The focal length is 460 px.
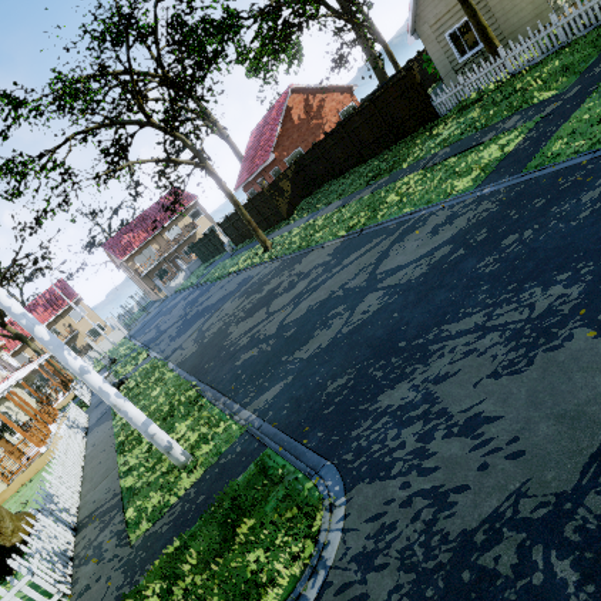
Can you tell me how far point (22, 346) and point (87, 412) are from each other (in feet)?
134

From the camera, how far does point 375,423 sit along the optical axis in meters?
5.59

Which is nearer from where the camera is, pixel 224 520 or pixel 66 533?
pixel 224 520

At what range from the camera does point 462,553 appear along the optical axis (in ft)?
11.0

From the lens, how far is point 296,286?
14474 mm

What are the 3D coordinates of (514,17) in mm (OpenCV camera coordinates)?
(8690, -11240, 19477)

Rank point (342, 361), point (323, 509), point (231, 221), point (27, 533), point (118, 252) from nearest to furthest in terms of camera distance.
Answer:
point (323, 509), point (342, 361), point (27, 533), point (231, 221), point (118, 252)

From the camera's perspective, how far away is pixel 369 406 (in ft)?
19.7

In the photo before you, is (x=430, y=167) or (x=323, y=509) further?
(x=430, y=167)

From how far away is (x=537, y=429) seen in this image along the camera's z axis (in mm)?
3859

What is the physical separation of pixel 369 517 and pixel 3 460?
60.8ft

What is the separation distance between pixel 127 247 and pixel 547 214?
61023mm

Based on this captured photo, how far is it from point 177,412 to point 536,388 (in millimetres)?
9563

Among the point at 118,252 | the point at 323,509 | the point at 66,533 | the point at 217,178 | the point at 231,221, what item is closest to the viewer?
the point at 323,509

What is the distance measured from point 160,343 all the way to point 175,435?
53.0 ft

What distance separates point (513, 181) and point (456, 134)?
7.50m

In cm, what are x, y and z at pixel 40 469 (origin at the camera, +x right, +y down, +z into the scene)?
(-1036, 681, 1797)

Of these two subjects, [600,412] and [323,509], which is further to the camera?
[323,509]

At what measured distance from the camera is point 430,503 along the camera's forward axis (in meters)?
3.96

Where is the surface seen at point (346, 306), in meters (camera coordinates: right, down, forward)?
(1.02, 0.18, 9.84)

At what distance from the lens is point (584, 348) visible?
14.1 feet

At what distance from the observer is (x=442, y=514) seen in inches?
149

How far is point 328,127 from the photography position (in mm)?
41660
